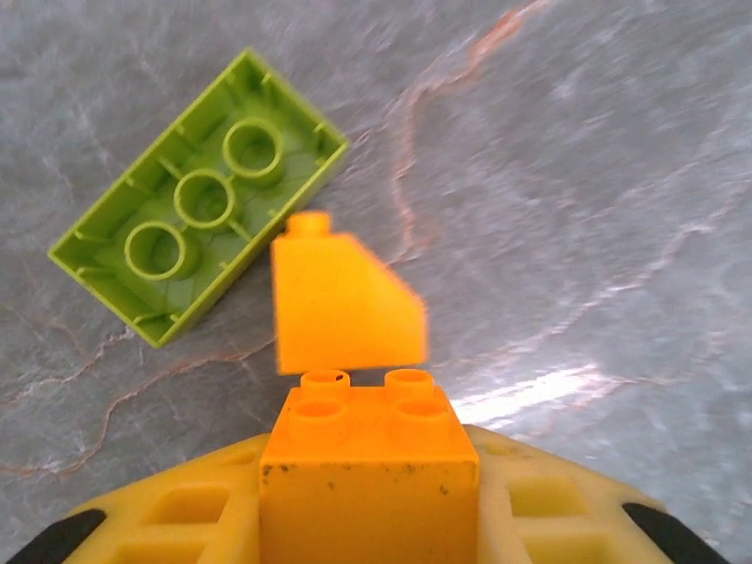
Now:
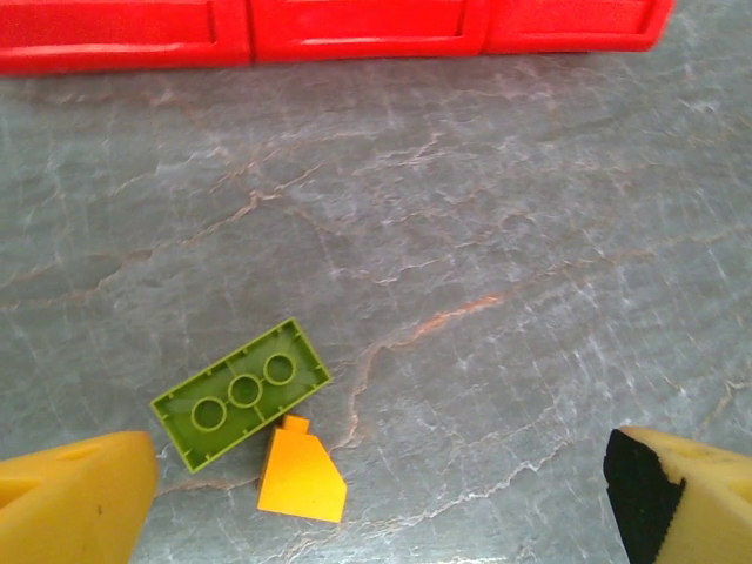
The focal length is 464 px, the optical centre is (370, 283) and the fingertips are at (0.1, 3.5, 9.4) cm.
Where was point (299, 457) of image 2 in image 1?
[329, 270]
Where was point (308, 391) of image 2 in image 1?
[313, 175]
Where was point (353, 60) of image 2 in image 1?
out of view
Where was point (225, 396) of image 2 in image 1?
[173, 217]
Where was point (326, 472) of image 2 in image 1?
[384, 283]
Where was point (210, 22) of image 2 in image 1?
out of view
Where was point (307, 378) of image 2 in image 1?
[309, 167]
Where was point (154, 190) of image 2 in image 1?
out of view
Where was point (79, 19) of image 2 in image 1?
out of view
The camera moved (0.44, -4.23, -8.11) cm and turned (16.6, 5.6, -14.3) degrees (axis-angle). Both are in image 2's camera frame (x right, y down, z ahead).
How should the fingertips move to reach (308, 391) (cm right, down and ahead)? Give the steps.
Match in image 1: (313, 175)
Lens distortion: small
Without the rotation = (313, 175) rotated by (-16.6, -5.6, 14.3) degrees = (280, 293)
Disparity in y = 293 − 391 = -98 px
Pixels from centre = 293 − 283 = 10 px
Depth = (focal length × move down − pixels from centre × move ahead) ÷ disparity = (464 × (-4.23) − 10 × (-8.11)) ÷ (-98) = (-1962.72 − (-81.1)) ÷ (-98) = -1881.62 ÷ (-98) = 19.2 cm
Right of the camera = (x − centre x) × depth ÷ focal length = (308 − 370) × 19.2 ÷ 464 = -2.6 cm
Down from the camera = (y − centre y) × depth ÷ focal length = (391 − 283) × 19.2 ÷ 464 = 4.5 cm
From the fingertips = (right, down, depth) − fingertips = (-2.6, 4.5, 19.2) − (0.1, 3.5, 9.4) = (-2.7, 1.0, 9.8) cm
Between the fingers? no
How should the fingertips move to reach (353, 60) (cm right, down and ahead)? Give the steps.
Match in image 1: out of view, so can't triangulate
Estimated depth ≈ 25.7 cm
Right of the camera = (x − centre x) × depth ÷ focal length = (353 − 370) × 25.7 ÷ 464 = -0.9 cm
Down from the camera = (y − centre y) × depth ÷ focal length = (60 − 283) × 25.7 ÷ 464 = -12.4 cm
From the fingertips = (right, down, depth) − fingertips = (-0.9, -12.4, 25.7) − (0.1, 3.5, 9.4) = (-1.0, -15.9, 16.3) cm
Between the fingers? no
